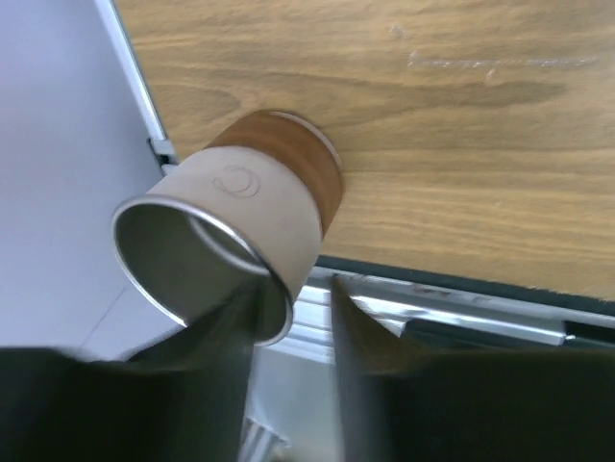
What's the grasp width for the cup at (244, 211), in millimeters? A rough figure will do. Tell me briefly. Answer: Best guess: 64 mm.
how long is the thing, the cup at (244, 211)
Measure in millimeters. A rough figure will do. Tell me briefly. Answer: around 104 mm
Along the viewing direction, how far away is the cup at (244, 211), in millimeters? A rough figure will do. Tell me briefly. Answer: The depth is 122 mm.
